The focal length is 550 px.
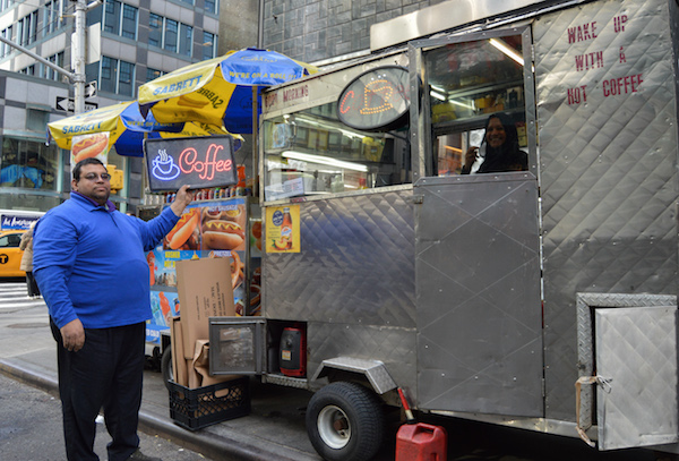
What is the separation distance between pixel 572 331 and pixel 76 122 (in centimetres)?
774

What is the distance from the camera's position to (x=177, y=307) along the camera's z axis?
6.10 metres

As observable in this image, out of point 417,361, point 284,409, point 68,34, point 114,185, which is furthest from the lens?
point 68,34

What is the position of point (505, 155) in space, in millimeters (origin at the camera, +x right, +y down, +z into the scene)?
(1110, -500, 3658)

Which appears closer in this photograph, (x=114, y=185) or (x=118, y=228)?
(x=118, y=228)

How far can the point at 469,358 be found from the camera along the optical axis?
11.6 feet

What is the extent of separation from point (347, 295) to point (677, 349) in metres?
2.17

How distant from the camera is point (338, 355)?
4238 millimetres

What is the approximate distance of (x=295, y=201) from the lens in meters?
4.64

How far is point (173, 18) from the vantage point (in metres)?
33.0

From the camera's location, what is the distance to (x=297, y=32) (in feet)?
28.9

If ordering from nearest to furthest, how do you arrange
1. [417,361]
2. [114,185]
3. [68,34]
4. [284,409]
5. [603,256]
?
1. [603,256]
2. [417,361]
3. [284,409]
4. [114,185]
5. [68,34]

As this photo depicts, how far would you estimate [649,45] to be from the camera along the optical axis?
3.08 metres

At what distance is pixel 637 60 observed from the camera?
311 centimetres

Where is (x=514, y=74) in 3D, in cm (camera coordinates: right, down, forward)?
(117, -105, 366)

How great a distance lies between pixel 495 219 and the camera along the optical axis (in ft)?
11.5

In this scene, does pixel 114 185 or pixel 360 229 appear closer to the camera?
pixel 360 229

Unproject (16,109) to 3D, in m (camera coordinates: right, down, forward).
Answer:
(-16.02, -6.00, 27.08)

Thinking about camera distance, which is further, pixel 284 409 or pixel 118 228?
pixel 284 409

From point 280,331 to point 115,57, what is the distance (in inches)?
1174

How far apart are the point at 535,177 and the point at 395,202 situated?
1001mm

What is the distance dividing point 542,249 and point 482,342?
2.31 ft

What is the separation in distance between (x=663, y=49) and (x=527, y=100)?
2.51ft
